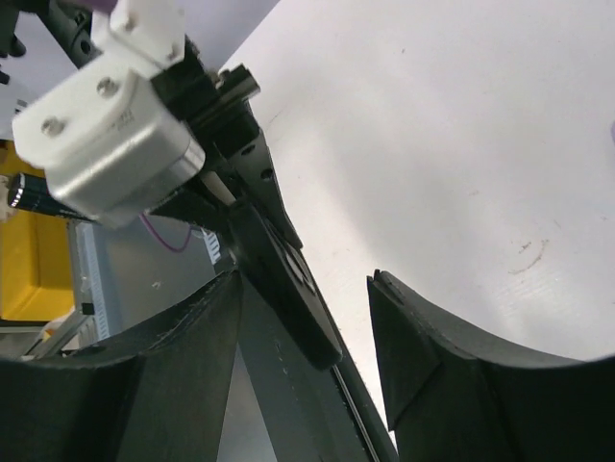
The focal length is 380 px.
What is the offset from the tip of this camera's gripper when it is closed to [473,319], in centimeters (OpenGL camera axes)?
(17.3, -7.1, -23.9)

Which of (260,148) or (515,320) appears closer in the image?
(260,148)

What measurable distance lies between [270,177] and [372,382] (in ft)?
1.037

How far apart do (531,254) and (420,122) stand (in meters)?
0.205

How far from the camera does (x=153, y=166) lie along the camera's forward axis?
118 millimetres

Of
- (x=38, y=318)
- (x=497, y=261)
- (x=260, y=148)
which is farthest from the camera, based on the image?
(x=38, y=318)

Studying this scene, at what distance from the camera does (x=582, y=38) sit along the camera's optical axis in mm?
384

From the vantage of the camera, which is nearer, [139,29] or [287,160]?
[139,29]

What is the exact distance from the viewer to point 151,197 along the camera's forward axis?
126 millimetres

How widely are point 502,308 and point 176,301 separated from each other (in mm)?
527

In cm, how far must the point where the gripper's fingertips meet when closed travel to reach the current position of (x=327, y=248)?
36.1

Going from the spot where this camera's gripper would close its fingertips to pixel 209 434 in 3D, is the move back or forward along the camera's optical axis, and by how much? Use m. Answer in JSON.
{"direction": "back", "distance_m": 0.047}

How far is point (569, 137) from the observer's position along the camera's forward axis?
372 mm

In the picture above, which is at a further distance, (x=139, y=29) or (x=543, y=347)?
(x=543, y=347)

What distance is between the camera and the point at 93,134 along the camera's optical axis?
109 millimetres

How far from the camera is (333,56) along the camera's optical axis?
57.4cm

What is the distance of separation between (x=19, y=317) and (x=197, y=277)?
2158mm

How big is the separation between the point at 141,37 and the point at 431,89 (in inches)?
17.22

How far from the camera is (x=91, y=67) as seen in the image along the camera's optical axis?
11.6 cm

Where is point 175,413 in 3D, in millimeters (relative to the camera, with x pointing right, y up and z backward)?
(-27, -36, -76)

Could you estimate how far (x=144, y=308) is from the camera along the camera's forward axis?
2.372 feet

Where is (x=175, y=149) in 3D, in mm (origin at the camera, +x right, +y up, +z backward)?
(-43, 27, -119)

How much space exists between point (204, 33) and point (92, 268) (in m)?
0.576

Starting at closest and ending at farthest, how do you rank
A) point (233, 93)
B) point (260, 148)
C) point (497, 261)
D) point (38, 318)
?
1. point (233, 93)
2. point (260, 148)
3. point (497, 261)
4. point (38, 318)

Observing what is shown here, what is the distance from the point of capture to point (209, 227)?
8.64 inches

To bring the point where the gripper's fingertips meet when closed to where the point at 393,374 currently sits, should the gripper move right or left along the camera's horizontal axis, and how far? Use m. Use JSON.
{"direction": "right", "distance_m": 0.026}

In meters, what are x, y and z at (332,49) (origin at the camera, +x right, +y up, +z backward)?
(0.036, 0.287, -0.579)
